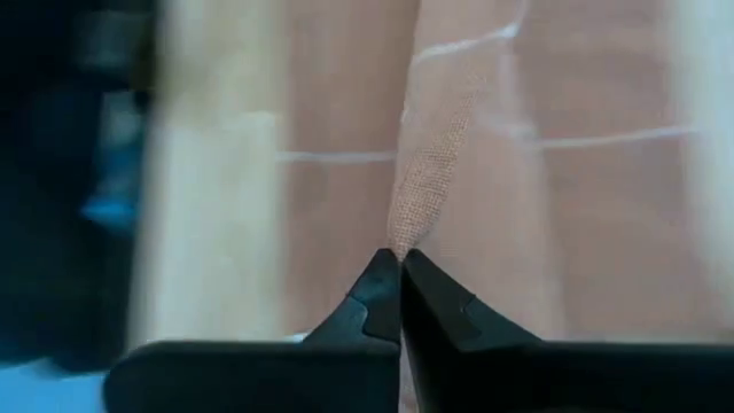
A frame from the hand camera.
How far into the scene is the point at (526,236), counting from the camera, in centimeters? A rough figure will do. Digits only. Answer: 27
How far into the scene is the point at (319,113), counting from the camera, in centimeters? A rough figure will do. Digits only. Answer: 29
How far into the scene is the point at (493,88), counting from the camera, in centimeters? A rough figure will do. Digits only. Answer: 29
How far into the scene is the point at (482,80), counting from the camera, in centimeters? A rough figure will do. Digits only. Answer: 29
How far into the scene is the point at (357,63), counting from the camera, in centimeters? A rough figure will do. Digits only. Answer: 30
